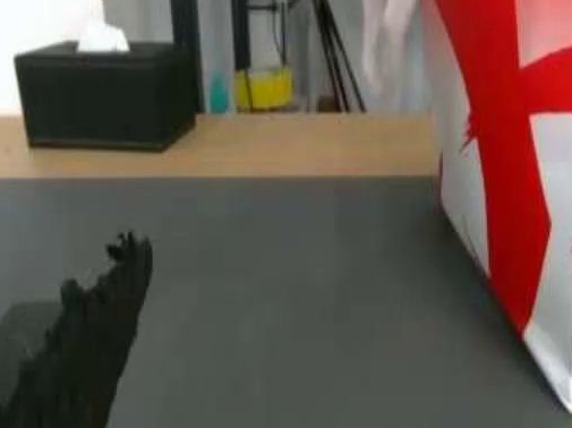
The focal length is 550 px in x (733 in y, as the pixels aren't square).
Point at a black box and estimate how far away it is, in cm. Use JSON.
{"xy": [131, 99], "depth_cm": 71.8}
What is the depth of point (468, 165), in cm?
36.9
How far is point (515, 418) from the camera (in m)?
0.33
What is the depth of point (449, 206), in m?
0.44
